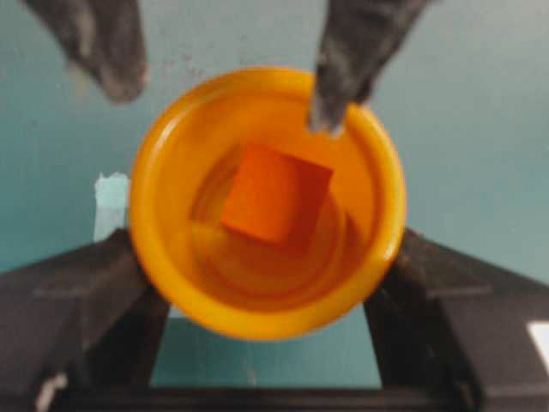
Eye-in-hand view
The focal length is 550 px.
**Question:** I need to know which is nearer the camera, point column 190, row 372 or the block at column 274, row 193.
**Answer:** the block at column 274, row 193

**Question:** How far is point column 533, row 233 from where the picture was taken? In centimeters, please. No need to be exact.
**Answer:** ~23 centimeters

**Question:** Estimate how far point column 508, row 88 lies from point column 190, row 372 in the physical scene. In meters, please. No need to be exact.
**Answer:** ~0.19 meters

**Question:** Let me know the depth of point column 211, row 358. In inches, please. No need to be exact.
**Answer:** ~9 inches

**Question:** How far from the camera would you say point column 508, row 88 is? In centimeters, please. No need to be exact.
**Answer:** ~24 centimeters

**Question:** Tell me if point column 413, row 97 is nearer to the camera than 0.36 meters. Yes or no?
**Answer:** yes

